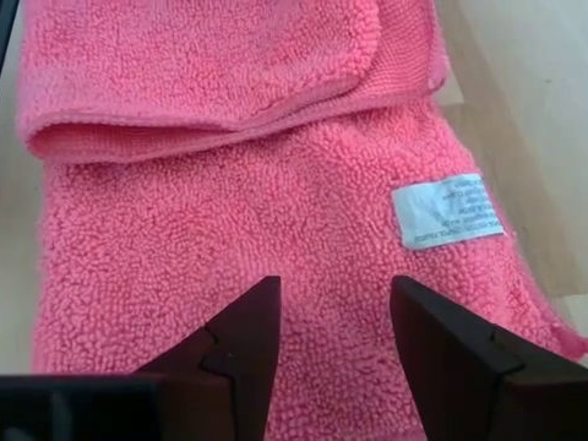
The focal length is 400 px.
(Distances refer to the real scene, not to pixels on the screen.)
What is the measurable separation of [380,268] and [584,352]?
0.060m

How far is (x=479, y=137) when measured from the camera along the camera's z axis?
0.468 feet

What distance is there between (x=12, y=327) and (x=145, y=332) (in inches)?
1.97

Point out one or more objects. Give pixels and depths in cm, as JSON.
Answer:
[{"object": "white label", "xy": [446, 211], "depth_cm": 11.3}]

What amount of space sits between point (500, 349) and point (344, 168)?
0.070 meters

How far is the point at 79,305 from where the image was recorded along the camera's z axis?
0.381 feet

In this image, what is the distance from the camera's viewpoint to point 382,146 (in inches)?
4.88

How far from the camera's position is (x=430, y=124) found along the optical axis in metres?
0.132

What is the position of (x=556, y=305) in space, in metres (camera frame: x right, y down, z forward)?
(0.078, 0.025, 0.115)

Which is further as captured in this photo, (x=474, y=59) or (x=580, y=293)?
(x=474, y=59)

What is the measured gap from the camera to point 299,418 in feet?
0.337

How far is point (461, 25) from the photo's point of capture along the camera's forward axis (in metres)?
0.168

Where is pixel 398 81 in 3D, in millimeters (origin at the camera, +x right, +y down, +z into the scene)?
(35, -46, 132)

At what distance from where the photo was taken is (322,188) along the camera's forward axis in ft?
0.400

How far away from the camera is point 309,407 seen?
10.3cm

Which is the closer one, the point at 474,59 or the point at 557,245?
the point at 557,245

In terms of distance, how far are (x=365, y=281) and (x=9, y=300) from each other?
116 millimetres

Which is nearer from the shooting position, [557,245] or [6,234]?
[557,245]
